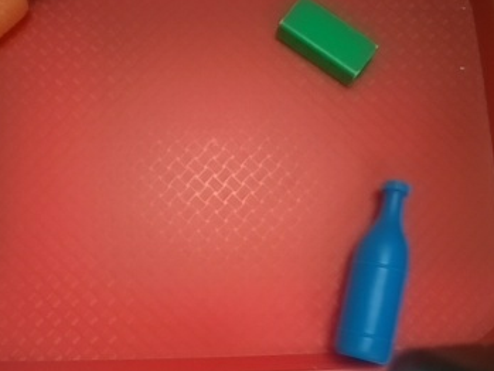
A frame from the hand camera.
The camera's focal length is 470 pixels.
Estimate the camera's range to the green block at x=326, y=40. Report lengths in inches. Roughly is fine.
12 inches
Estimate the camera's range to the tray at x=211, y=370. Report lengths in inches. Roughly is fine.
11 inches
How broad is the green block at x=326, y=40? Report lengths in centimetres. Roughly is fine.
4 centimetres
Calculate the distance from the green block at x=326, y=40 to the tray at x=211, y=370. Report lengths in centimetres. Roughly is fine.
23 centimetres
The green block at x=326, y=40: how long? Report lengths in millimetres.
65 millimetres
